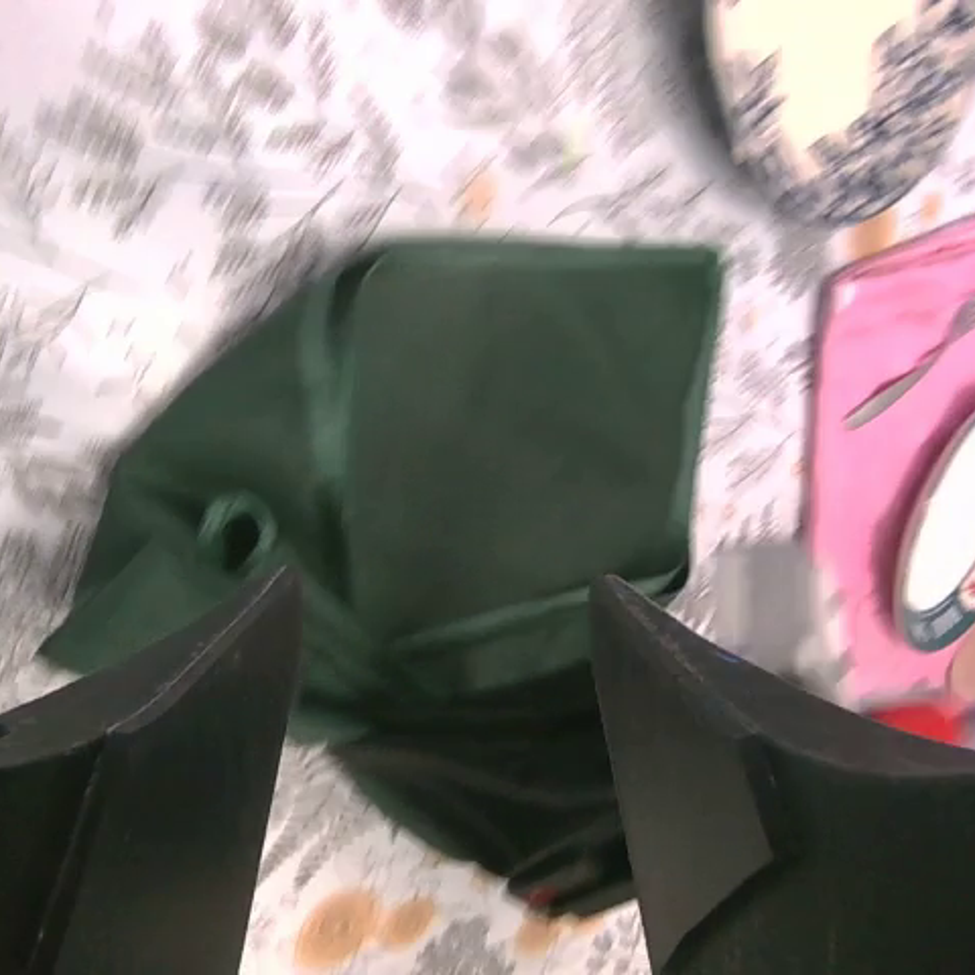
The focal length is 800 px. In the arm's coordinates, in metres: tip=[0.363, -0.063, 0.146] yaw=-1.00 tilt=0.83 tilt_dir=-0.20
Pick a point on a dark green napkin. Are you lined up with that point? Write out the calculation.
Dark green napkin: at (453, 435)
Where the gripper would land if it went straight down: (215, 461)
Gap right in the picture ≈ 0.091 m
Gap up in the picture ≈ -0.006 m (measured parallel to the ground, though from here the point appears above the landing spot)
Picture right, in the arm's axes = (cos(yaw), sin(yaw)) = (cos(-1.00), sin(-1.00)) = (0.540, -0.841)
Picture up, in the arm's axes = (-sin(yaw), cos(yaw)) = (0.841, 0.540)
Move = gap right × picture right + gap up × picture up = 0.091 × (0.540, -0.841) + (-0.006) × (0.841, 0.540) = (0.044, -0.080) m
Goal = tip + move = (0.363, -0.063) + (0.044, -0.080) = (0.407, -0.143) m
Distance to move = √(0.044² + (-0.080)²) = 0.091 m
Lined up (within 0.02 m)? 0.091 ≥ 0.02, so no
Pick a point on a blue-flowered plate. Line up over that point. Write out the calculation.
Blue-flowered plate: at (841, 92)
Where the gripper would land if it went straight down: (215, 461)
Gap right in the picture ≈ 0.290 m
Gap up in the picture ≈ 0.125 m
Picture right, in the arm's axes = (cos(yaw), sin(yaw)) = (cos(-1.00), sin(-1.00)) = (0.540, -0.841)
Picture up, in the arm's axes = (-sin(yaw), cos(yaw)) = (0.841, 0.540)
Move = gap right × picture right + gap up × picture up = 0.290 × (0.540, -0.841) + 0.125 × (0.841, 0.540) = (0.262, -0.176) m
Goal = tip + move = (0.363, -0.063) + (0.262, -0.176) = (0.625, -0.239) m
Distance to move = √(0.262² + (-0.176)²) = 0.316 m
Lined up to begin with (within 0.02 m)? 0.316 ≥ 0.02, so no
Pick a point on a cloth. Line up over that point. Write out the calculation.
Cloth: at (892, 305)
Where the gripper would land if it went straight down: (215, 461)
Gap right in the picture ≈ 0.377 m
Gap up in the picture ≈ 0.029 m
Picture right, in the arm's axes = (cos(yaw), sin(yaw)) = (cos(-1.00), sin(-1.00)) = (0.540, -0.841)
Picture up, in the arm's axes = (-sin(yaw), cos(yaw)) = (0.841, 0.540)
Move = gap right × picture right + gap up × picture up = 0.377 × (0.540, -0.841) + 0.029 × (0.841, 0.540) = (0.228, -0.301) m
Goal = tip + move = (0.363, -0.063) + (0.228, -0.301) = (0.591, -0.364) m
Distance to move = √(0.228² + (-0.301)²) = 0.378 m
Lined up to begin with (within 0.02 m)? 0.378 ≥ 0.02, so no
